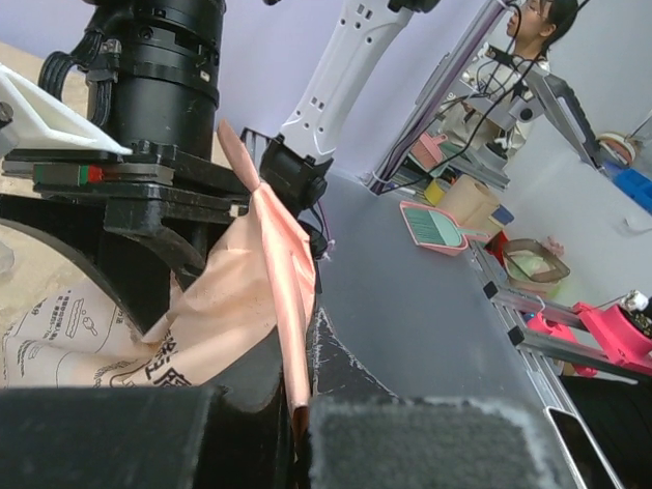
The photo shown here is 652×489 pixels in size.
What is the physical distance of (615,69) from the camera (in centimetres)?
234.5

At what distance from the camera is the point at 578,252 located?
2.383m

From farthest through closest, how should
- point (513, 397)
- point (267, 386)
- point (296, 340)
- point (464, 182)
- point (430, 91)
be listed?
point (464, 182), point (430, 91), point (513, 397), point (296, 340), point (267, 386)

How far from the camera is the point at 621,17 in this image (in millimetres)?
2177

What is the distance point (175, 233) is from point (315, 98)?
1.176 feet

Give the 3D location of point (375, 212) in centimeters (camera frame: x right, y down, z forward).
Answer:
(10.1, -6.4, 82.3)

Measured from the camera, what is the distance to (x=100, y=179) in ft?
0.491

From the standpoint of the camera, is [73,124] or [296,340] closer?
[296,340]

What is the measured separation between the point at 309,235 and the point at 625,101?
278.0 centimetres

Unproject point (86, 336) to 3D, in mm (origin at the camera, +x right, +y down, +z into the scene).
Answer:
(-152, 58, 256)

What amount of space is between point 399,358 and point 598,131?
278.2 cm

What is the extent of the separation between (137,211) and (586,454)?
686mm

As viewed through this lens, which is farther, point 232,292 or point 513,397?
point 513,397

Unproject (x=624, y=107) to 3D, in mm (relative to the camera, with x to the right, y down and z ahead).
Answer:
(1875, -862, 2489)

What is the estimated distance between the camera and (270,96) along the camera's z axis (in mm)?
782

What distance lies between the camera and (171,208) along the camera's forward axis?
0.477 ft

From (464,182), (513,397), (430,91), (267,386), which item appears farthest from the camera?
(464,182)

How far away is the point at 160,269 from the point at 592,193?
2.813m

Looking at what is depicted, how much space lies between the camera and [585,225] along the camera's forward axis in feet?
7.901

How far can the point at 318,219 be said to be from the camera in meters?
0.673

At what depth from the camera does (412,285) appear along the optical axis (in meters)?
0.688

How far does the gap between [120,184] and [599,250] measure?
8.856 feet

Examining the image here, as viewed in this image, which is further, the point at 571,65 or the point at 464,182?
the point at 571,65
